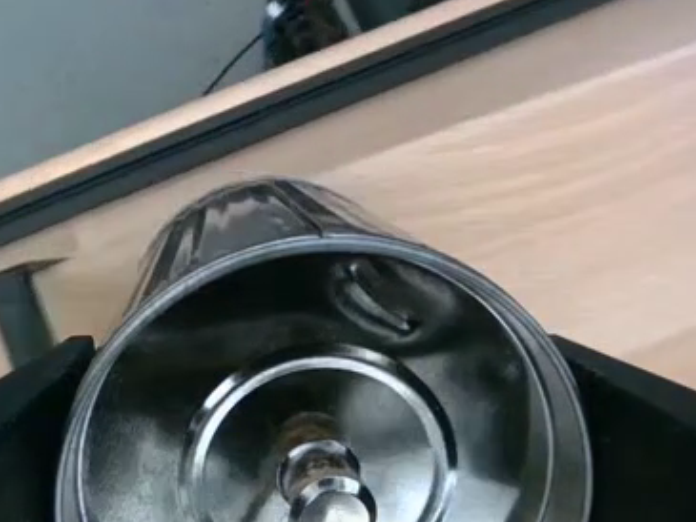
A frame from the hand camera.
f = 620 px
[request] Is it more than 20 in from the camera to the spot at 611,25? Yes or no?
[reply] No
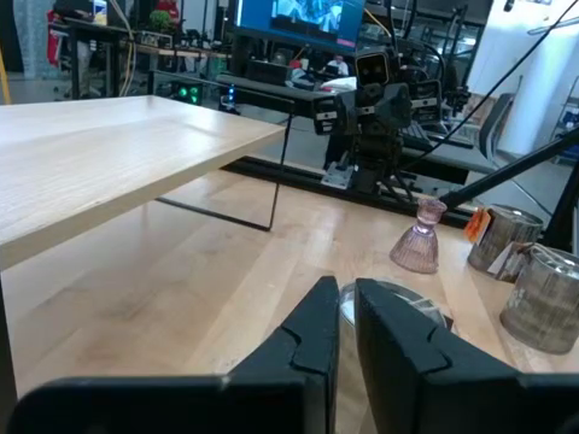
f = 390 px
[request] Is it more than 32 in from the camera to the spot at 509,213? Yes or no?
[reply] No
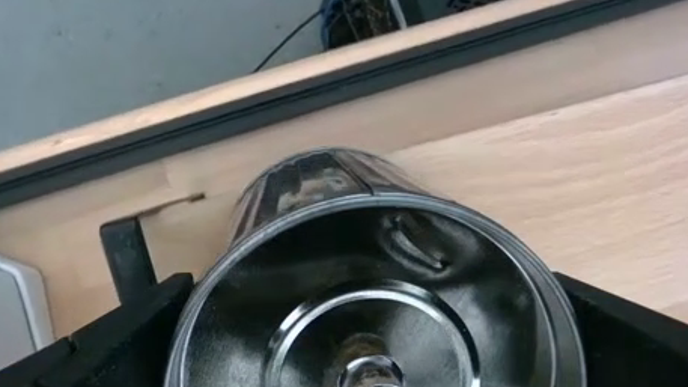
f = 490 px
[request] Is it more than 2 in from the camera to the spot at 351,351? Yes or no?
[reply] Yes
